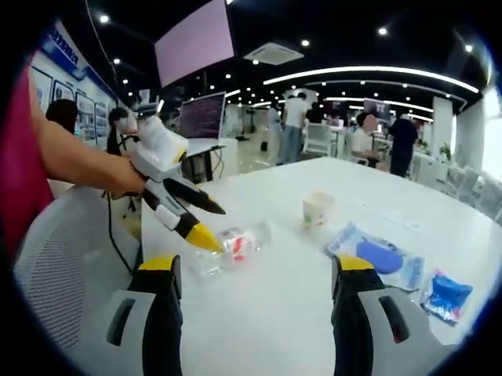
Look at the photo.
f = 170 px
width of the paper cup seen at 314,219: 5 cm
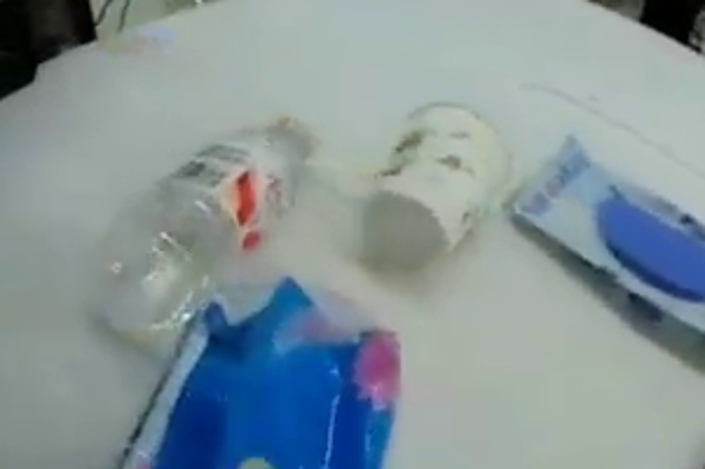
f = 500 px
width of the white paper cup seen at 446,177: 6 cm
